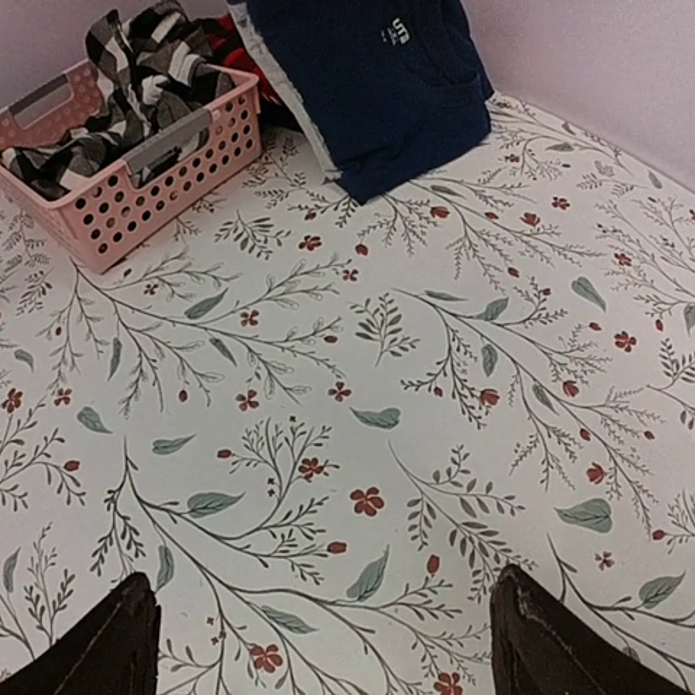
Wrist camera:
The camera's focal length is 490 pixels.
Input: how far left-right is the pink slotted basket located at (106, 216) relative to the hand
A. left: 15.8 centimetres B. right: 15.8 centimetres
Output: A
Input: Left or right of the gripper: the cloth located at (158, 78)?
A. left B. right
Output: A
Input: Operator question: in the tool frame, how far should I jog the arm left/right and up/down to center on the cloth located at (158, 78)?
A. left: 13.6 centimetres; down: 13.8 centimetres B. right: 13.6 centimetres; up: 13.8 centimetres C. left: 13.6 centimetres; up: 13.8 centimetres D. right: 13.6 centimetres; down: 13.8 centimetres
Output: C
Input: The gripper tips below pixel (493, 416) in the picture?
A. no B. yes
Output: B
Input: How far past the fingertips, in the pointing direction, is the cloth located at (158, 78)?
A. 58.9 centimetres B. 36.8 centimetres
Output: B
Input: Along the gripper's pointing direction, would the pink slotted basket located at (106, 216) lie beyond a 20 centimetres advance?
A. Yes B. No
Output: A
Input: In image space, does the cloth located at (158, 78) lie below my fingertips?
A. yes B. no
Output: B
